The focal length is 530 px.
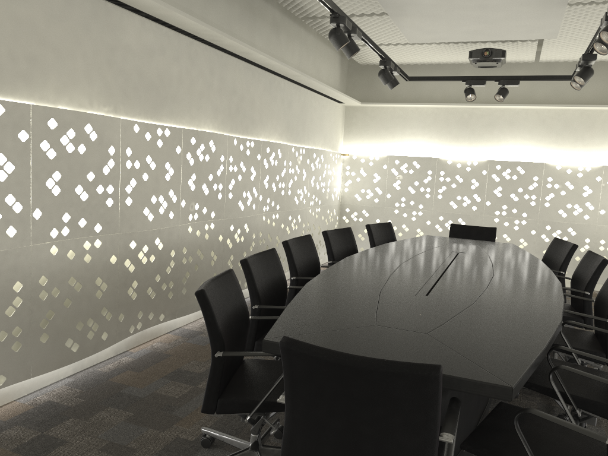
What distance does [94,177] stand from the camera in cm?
280

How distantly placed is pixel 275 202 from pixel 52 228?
2.64 meters

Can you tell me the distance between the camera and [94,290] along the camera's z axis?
289 cm

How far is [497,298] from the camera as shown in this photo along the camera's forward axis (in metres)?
2.39

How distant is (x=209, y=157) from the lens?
12.5 feet

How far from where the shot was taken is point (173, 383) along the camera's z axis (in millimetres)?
2840

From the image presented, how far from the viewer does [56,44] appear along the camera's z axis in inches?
101

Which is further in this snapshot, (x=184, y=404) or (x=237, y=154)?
(x=237, y=154)

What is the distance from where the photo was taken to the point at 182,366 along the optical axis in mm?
3087

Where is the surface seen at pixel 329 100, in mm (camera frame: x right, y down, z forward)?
(301, -1528, 6290)

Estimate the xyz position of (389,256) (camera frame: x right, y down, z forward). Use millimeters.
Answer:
(555, 186, 3405)

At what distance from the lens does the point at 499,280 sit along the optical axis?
2.83m

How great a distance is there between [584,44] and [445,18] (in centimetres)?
251

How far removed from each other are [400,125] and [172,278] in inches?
161

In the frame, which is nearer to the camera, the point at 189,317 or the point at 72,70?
the point at 72,70

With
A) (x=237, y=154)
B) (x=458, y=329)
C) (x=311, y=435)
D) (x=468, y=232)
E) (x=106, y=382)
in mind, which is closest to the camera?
(x=311, y=435)

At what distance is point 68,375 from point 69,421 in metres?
0.53

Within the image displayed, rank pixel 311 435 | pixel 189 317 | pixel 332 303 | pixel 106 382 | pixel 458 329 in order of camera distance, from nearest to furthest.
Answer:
pixel 311 435 < pixel 458 329 < pixel 332 303 < pixel 106 382 < pixel 189 317

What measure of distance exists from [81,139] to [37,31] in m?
0.53

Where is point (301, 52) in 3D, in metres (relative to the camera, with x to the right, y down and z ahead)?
(-0.03, -1.79, 5.37)

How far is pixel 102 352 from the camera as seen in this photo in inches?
121

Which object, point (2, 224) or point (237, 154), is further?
point (237, 154)

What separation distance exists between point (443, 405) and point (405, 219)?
15.8 ft
